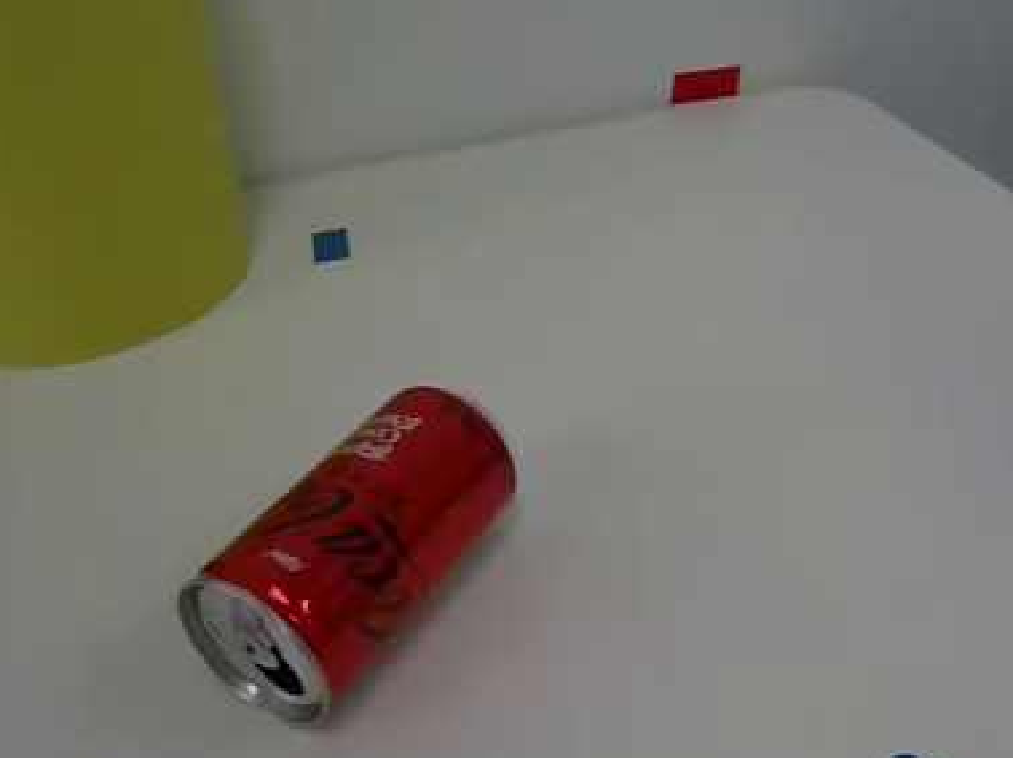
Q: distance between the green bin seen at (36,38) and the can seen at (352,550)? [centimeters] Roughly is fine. around 25 centimeters
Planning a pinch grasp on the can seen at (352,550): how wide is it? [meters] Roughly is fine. around 0.05 meters
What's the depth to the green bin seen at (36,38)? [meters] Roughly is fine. around 0.39 meters
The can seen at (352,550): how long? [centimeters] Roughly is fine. around 11 centimeters
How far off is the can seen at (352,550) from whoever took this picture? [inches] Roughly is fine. around 11 inches
